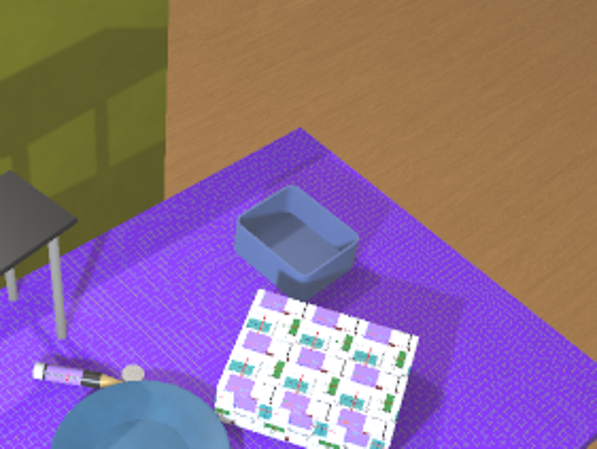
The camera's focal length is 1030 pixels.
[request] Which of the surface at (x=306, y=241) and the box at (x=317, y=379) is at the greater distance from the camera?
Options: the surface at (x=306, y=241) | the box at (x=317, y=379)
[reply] the surface at (x=306, y=241)
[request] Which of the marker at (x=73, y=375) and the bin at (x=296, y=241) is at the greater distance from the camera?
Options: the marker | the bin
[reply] the bin
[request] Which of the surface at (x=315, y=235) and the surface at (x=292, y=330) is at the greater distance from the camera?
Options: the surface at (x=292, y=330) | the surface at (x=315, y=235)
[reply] the surface at (x=315, y=235)
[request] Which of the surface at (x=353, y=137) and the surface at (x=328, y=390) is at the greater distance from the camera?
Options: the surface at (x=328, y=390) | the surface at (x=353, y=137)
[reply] the surface at (x=353, y=137)
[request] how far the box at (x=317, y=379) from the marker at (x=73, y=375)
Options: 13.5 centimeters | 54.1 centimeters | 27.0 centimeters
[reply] 27.0 centimeters
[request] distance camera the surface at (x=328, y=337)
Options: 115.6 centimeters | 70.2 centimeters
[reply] 115.6 centimeters
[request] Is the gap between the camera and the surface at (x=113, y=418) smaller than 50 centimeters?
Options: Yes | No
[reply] No
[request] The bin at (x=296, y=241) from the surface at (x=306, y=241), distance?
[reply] 1.4 centimeters
